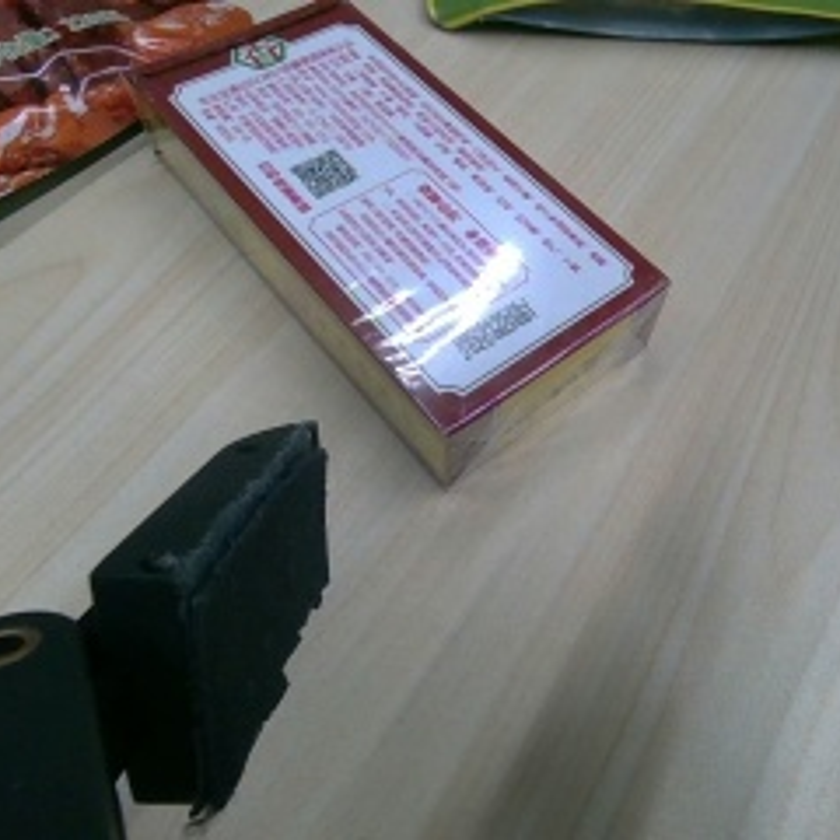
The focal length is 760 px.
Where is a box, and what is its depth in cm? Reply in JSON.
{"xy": [470, 292], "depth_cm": 14.9}
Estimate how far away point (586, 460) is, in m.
0.159
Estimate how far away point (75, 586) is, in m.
0.136
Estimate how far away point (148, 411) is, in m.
0.155
